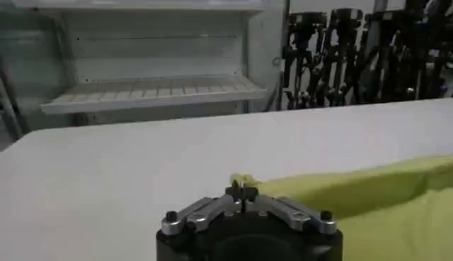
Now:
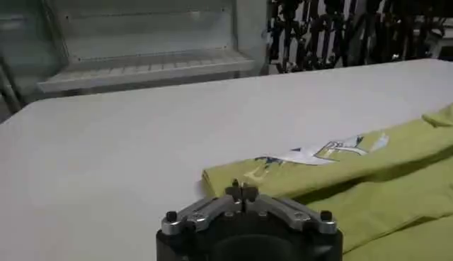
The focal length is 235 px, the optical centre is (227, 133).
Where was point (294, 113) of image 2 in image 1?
[322, 162]
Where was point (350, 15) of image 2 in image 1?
[361, 47]
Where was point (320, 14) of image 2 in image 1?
[332, 45]
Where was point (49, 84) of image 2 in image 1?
[52, 106]
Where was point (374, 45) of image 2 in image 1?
[386, 77]
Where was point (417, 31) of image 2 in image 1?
[431, 65]
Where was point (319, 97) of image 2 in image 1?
[346, 141]
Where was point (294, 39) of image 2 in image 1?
[306, 68]
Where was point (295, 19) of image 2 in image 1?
[308, 49]
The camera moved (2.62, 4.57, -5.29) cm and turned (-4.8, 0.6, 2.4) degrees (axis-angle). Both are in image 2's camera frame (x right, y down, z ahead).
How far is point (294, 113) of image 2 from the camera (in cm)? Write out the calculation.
In image 1: (322, 162)
Lens distortion: small
Corrected for the turn = (322, 162) rotated by (4.8, -0.6, -2.4) degrees = (319, 138)
Parallax in x = 319 - 294 = 25 px
Pixels from centre = 319 - 227 = 92 px
Depth = (focal length * move right - pixels from centre * move ahead) / parallax = (235 * 2.62 - 92 * (-5.29)) / 25 = (615.7 - (-486.68)) / 25 = 1102.38 / 25 = 44.1 cm
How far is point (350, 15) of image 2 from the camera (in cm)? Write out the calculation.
In image 1: (361, 47)
Lens distortion: small
Corrected for the turn = (361, 47) rotated by (4.8, -0.6, -2.4) degrees = (358, 19)
Parallax in x = 358 - 350 = 8 px, too small to triangulate
Estimated depth ~ 147.2 cm
